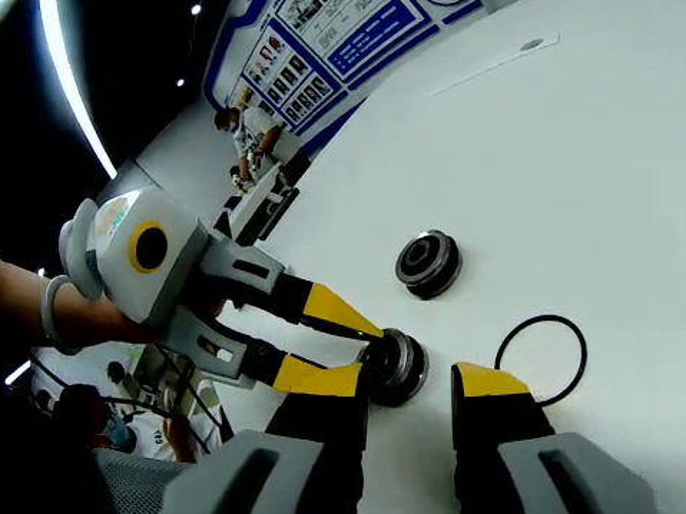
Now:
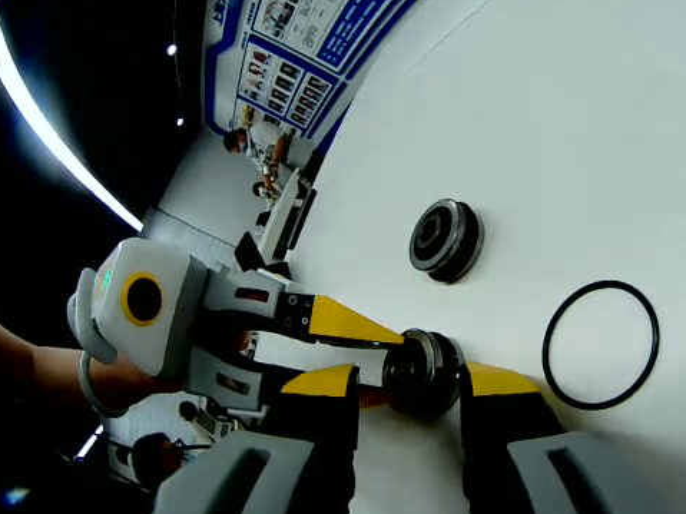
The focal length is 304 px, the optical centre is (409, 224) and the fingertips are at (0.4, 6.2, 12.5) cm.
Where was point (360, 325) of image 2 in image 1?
[349, 316]
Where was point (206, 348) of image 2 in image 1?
[191, 308]
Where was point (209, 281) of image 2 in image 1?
[209, 246]
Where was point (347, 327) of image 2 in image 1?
[337, 315]
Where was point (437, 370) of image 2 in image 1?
[407, 367]
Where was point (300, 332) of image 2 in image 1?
[288, 312]
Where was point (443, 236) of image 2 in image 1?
[429, 260]
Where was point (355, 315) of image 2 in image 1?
[346, 306]
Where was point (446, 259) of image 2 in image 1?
[428, 278]
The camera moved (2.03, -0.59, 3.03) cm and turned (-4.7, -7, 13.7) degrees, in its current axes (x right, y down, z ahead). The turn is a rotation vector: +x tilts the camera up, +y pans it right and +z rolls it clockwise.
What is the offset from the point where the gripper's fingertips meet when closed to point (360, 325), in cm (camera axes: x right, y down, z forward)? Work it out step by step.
In image 1: (349, 316)
Lens distortion: small
Without the rotation = (349, 316) rotated by (4.7, 7, -13.7) degrees = (407, 295)
Shift in x = 407 − 360 = 47 px
Pixels from centre = 407 − 409 = -2 px
Depth = (focal length × move right − pixels from centre × move ahead) ÷ shift = (304 × 2.03 − (-2) × 3.03) ÷ 47 = (617.12 − (-6.06)) ÷ 47 = 623.18 ÷ 47 = 13.3 cm
Right of the camera ≈ -2.3 cm
Down from the camera ≈ 4.7 cm
Offset = (right, down, depth) − fingertips = (-2.3, 4.7, 13.3) − (0.4, 6.2, 12.5) = (-2.7, -1.5, 0.8) cm
Between the fingers? maybe
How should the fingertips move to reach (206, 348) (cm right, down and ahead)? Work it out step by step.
In image 1: (191, 308)
Lens distortion: too large to triangulate
Depth by eye ≈ 13.2 cm
Right of the camera ≈ -11.4 cm
Down from the camera ≈ 7.0 cm
Offset = (right, down, depth) − fingertips = (-11.4, 7.0, 13.2) − (0.4, 6.2, 12.5) = (-11.8, 0.8, 0.7) cm
Between the fingers? no
